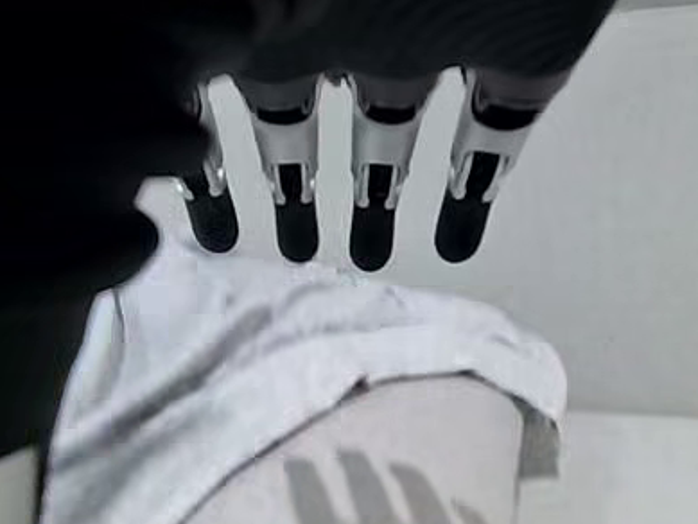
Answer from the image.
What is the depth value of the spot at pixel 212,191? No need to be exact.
17 cm

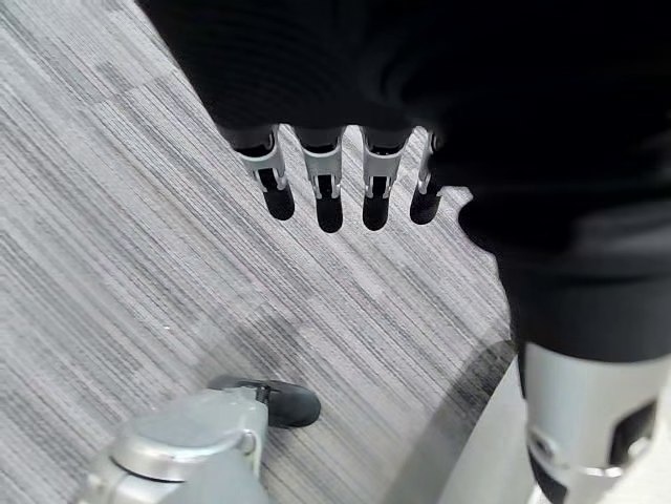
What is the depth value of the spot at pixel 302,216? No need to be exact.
62 cm

